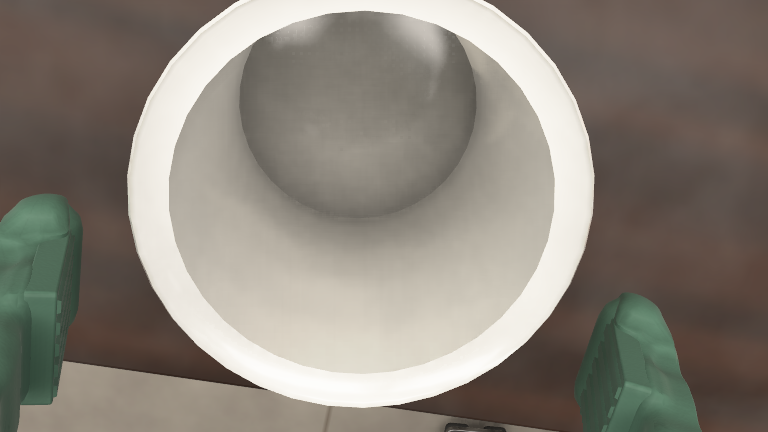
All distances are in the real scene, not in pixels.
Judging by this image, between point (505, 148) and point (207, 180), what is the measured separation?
2.93 inches

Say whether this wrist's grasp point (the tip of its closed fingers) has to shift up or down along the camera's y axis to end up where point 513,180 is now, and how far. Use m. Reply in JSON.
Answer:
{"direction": "up", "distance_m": 0.030}

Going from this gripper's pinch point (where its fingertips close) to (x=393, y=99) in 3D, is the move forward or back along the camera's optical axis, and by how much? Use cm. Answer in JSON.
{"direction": "forward", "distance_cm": 4.3}

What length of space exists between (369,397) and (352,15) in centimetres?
11.5

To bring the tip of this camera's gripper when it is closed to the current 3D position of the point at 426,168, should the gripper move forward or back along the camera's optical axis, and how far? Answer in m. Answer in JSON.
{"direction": "forward", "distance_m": 0.052}

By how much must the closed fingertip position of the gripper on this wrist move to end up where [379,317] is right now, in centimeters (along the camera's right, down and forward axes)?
(0.9, 0.3, -0.5)

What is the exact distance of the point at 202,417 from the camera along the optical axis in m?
1.144

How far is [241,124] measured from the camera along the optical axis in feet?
0.716

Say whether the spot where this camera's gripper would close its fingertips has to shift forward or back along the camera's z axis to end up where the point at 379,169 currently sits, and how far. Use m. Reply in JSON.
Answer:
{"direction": "forward", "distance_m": 0.051}

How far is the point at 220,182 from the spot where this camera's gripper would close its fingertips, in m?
0.044

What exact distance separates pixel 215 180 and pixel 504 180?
72 millimetres

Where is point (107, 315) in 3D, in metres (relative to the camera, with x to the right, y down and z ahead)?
(-0.096, 0.035, 0.244)

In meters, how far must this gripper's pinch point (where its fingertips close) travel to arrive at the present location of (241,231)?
0.032

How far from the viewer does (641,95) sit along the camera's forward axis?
0.224 m

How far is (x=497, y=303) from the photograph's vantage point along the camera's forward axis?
14.9cm

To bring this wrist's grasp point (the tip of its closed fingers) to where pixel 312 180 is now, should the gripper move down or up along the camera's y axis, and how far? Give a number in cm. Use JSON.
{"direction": "up", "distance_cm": 3.3}

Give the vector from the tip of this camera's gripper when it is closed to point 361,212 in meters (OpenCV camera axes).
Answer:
(0.003, -0.023, 0.056)

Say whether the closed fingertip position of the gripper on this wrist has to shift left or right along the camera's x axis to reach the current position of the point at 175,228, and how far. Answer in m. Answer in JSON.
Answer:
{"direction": "left", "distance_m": 0.031}

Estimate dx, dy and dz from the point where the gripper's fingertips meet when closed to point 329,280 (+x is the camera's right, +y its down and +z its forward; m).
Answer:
(-0.005, -0.004, 0.011)

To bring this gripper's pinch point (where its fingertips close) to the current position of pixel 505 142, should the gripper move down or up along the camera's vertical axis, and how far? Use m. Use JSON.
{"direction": "up", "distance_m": 0.040}
